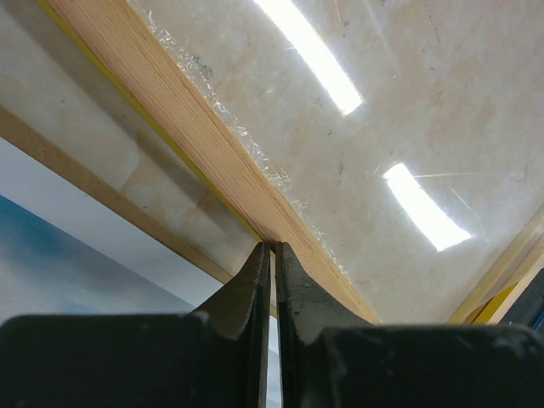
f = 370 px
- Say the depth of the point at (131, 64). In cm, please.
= 11.2
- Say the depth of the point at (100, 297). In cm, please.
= 13.6
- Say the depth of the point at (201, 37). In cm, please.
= 13.1
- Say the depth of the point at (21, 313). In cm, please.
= 12.4
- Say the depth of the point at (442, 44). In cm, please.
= 18.9
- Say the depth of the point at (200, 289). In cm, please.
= 15.8
